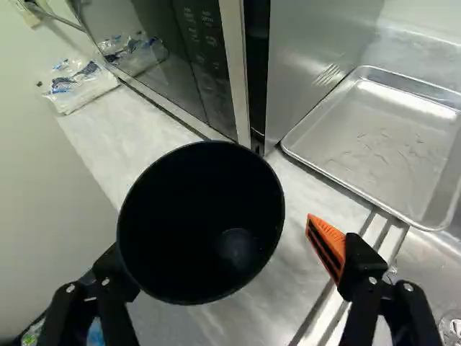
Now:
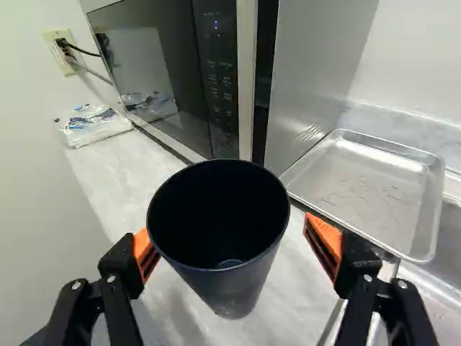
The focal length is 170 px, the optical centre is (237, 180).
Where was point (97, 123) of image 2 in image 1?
[81, 82]
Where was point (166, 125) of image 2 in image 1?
[150, 80]
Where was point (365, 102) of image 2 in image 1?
[401, 27]
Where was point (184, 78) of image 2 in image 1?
[156, 16]
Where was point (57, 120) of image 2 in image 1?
[39, 83]
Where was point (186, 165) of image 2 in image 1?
[182, 126]
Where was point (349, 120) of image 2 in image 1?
[378, 53]
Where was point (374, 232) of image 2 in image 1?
[386, 195]
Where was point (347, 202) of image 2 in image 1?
[361, 162]
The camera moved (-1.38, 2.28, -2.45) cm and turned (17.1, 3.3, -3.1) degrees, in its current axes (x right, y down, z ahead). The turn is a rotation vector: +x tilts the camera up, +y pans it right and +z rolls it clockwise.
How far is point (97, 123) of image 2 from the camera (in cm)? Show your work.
Same point in image 1: (81, 82)
Lens distortion: too large to triangulate
Depth ≈ 46.0 cm
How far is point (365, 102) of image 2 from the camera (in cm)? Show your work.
Same point in image 1: (401, 27)
Lens distortion: too large to triangulate
Depth ≈ 42.1 cm
